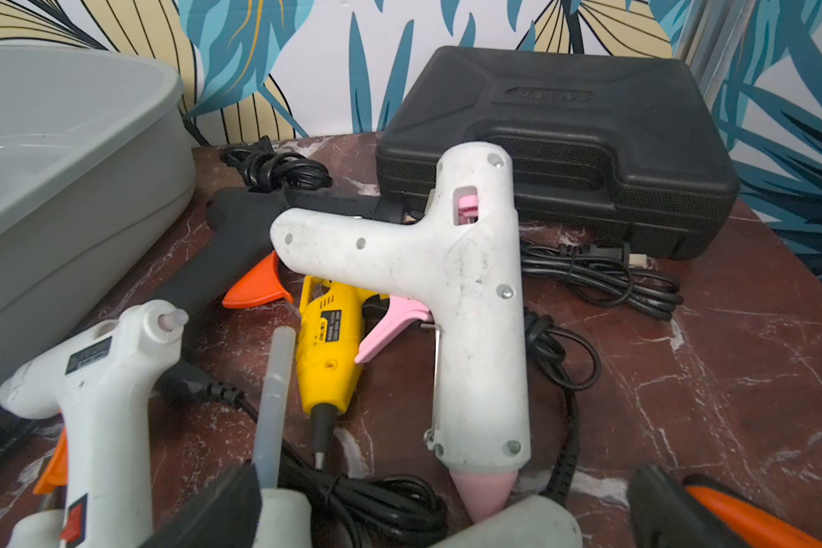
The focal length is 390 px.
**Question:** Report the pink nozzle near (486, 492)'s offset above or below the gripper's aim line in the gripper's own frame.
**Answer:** down by 70 mm

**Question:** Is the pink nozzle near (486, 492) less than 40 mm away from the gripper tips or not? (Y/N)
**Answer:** N

